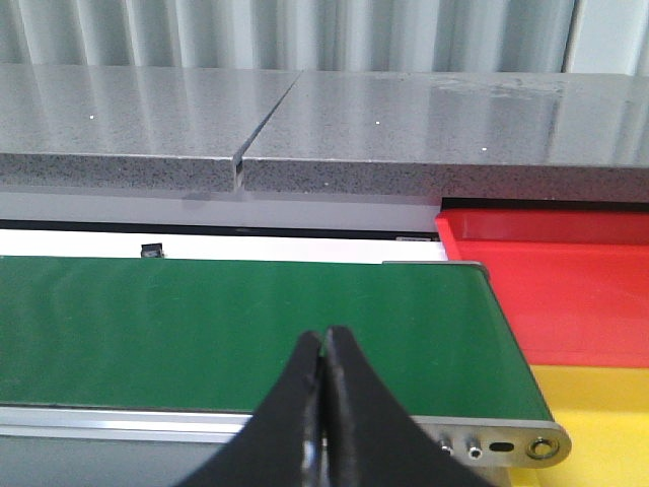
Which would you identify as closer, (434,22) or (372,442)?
(372,442)

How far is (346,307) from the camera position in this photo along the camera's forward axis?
0.328 meters

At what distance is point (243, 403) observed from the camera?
0.831ft

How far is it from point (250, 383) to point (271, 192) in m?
0.313

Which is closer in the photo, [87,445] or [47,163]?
[87,445]

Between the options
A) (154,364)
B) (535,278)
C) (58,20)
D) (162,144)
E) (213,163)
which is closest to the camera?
(154,364)

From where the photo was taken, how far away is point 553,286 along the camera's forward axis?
47.5cm

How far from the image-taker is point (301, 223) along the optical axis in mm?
572

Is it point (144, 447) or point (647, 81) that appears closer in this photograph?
point (144, 447)

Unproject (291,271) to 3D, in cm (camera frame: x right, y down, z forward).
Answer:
(-2.2, 2.9, 36.8)

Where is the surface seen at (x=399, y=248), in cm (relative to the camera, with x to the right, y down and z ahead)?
(8.5, 1.8, 54.4)

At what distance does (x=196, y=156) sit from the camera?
524 millimetres

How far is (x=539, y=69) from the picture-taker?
100.8cm

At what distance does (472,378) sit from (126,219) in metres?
0.452

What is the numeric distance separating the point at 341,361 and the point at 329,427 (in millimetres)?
12

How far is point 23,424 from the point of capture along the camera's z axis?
9.98 inches

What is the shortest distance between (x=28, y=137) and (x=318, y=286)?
439 mm

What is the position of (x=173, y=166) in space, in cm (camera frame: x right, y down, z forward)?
(-15.5, -6.8, 52.6)

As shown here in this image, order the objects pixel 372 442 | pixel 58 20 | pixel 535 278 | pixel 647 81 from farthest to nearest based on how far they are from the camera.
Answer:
pixel 58 20, pixel 647 81, pixel 535 278, pixel 372 442

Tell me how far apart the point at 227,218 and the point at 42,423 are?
344 millimetres

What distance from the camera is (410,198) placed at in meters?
0.539

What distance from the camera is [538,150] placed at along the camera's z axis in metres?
0.542

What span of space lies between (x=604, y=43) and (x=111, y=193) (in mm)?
935
